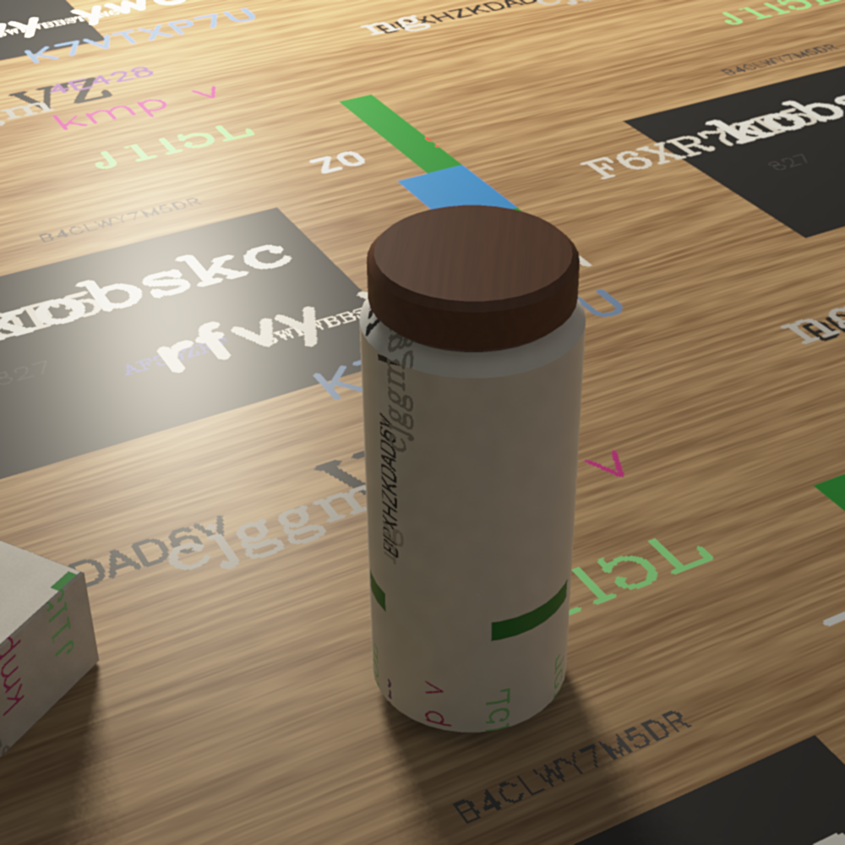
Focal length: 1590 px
What's the distance from my viewpoint to the surface at 423,524?
0.434 metres
Is it the surface at 717,87 or the jar located at 471,461 that's closer to the camera?
the jar located at 471,461
Roughly how far is the surface at 53,591 from the jar located at 471,461 in the actual scene?
0.145 metres
Estimate the camera's range to the surface at 782,350.
0.659 metres
Could you tell me how far apart the surface at 542,304 and the surface at 486,548 really are?
0.074 metres
Where along the depth axis is the surface at 454,681, counting from the camera?
0.464 metres
Tell me by how much the surface at 53,591 is farther from the camera than the surface at 542,304.
0.081 metres
Can you tell how far the surface at 486,548 is from the camera?
0.435 metres
